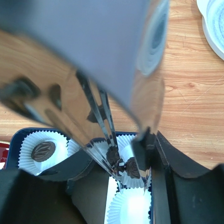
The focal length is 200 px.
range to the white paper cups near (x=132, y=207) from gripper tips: 5.7 in
